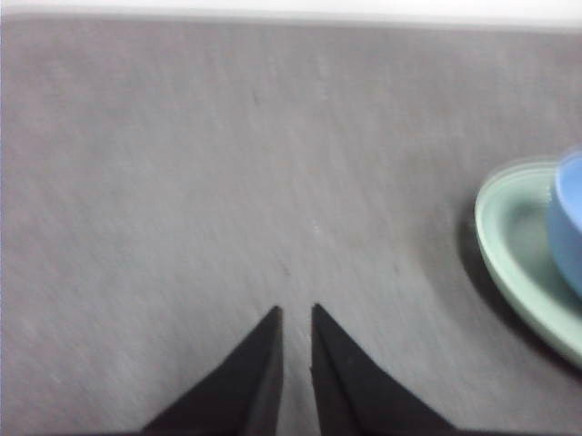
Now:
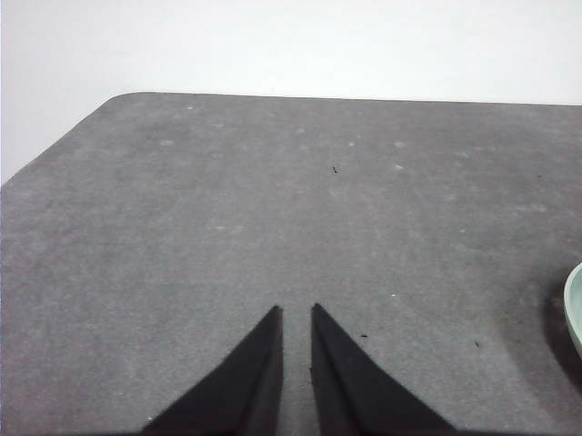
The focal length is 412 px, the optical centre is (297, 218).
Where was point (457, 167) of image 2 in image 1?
[380, 90]
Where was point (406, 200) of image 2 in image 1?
[330, 128]
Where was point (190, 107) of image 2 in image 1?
[88, 29]
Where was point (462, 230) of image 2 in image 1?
[383, 156]
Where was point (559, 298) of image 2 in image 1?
[472, 219]
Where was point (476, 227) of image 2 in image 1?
[396, 152]
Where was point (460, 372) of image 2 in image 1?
[377, 296]
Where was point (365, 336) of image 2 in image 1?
[288, 273]
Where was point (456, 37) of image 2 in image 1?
out of view
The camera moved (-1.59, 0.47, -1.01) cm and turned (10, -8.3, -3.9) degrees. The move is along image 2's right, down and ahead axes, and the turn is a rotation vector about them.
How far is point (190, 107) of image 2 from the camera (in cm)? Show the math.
In image 1: (88, 29)
Lens distortion: small
Corrected for the turn = (88, 29) rotated by (-10, 8.3, 3.9) degrees = (178, 108)
Parallax in x = 178 - 190 = -12 px
Pixels from centre = 178 - 297 = -119 px
Depth = (focal length * move right - pixels from centre * move ahead) / parallax = (412 * (-1.59) - (-119) * (-1.01)) / (-12) = (-655.08 - 120.19) / (-12) = -775.27 / (-12) = 64.6 cm
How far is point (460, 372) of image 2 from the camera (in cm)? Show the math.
In image 1: (377, 296)
Lens distortion: small
Corrected for the turn = (377, 296) rotated by (-10, 8.3, 3.9) degrees = (439, 387)
Parallax in x = 439 - 460 = -21 px
Pixels from centre = 439 - 297 = 142 px
Depth = (focal length * move right - pixels from centre * move ahead) / parallax = (412 * (-1.59) - 142 * (-1.01)) / (-21) = (-655.08 - (-143.42)) / (-21) = -511.66 / (-21) = 24.4 cm
